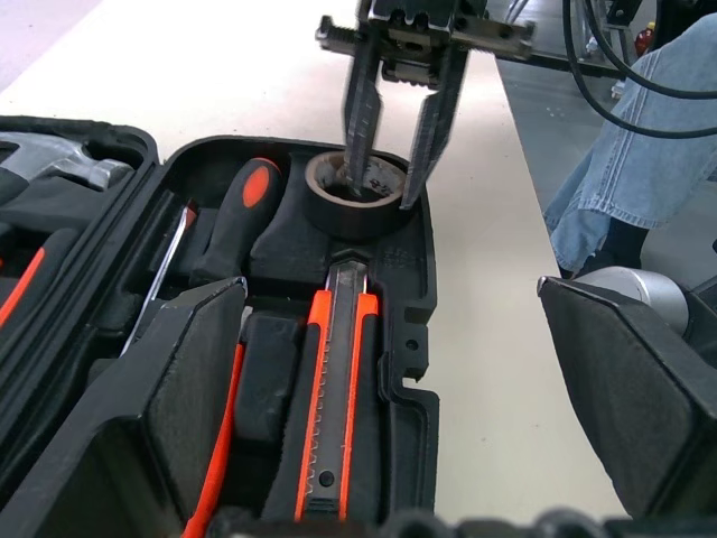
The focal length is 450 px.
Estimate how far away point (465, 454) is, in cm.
17.1
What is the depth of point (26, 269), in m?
0.201
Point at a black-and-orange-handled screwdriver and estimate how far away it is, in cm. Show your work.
Pixel: (252, 198)
Endpoints: (217, 215), (258, 236)
Apparent span = sqrt((258 - 217)^2 + (236 - 215)^2) = 46 px
True span: about 2.2 cm
Depth = focal length * true span / apparent span = 450 * 2.2 / 46 = 21.5 cm
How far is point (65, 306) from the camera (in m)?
0.173
